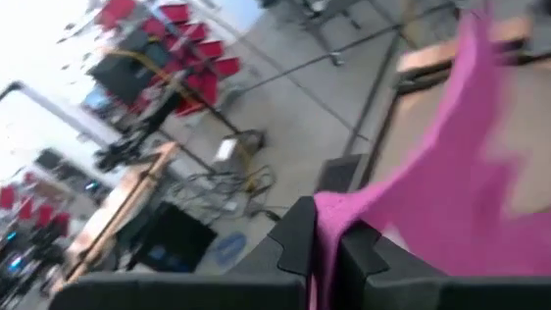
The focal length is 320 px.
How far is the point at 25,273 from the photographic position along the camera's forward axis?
2.149 metres

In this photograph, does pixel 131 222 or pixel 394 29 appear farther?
pixel 394 29

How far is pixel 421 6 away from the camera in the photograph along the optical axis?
2679 mm

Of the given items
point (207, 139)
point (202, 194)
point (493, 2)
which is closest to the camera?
point (493, 2)

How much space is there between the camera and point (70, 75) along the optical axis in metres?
3.882

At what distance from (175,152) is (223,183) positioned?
2.538 feet

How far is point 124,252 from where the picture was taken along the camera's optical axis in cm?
244.4

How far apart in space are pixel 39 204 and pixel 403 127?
4084mm

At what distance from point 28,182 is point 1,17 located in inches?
72.69

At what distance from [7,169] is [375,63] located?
3.924 meters

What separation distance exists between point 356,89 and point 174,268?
207.5cm

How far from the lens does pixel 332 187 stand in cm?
113.3

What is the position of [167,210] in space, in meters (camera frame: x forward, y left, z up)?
(2.496, 0.843, -0.433)

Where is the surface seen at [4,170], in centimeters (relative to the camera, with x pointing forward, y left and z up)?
(343.6, 288.9, -16.2)

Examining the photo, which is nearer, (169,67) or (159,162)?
(159,162)

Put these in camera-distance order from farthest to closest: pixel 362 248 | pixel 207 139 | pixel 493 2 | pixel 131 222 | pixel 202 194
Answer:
pixel 207 139 → pixel 202 194 → pixel 131 222 → pixel 493 2 → pixel 362 248

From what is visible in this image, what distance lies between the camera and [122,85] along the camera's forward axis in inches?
101.37

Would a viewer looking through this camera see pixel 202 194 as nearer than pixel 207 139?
Yes

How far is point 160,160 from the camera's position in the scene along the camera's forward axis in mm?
2377

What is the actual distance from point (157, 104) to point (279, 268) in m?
2.919

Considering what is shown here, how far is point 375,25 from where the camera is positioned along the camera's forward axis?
3.167 meters

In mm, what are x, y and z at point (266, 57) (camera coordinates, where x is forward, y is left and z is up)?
(4724, 134, 1446)

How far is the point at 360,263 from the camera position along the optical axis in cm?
6.2
